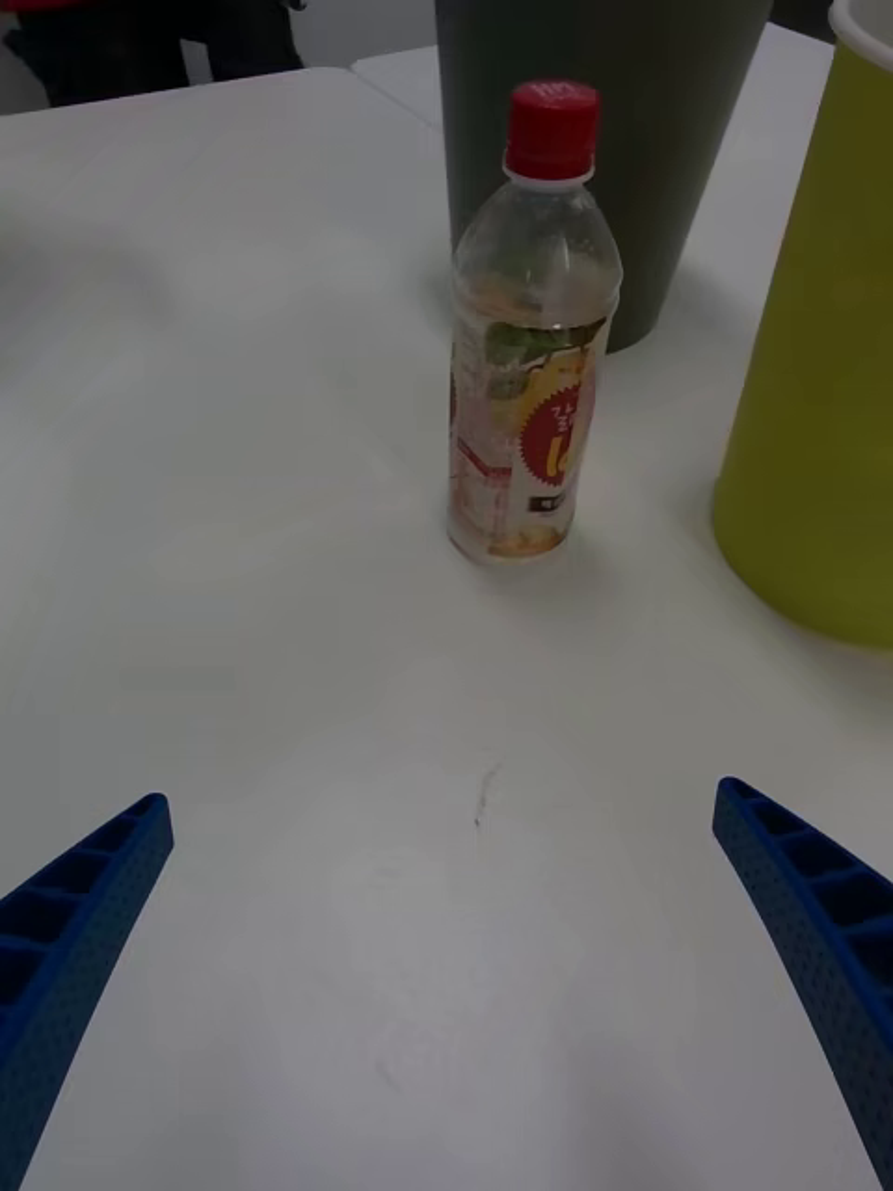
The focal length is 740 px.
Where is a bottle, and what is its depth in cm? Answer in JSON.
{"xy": [531, 335], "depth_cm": 28.1}
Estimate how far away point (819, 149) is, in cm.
26.4
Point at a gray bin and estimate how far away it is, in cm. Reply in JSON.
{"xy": [652, 159], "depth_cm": 40.5}
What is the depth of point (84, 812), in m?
0.292
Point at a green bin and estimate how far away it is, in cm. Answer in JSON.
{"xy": [817, 373], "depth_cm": 29.2}
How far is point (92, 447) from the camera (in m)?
0.434
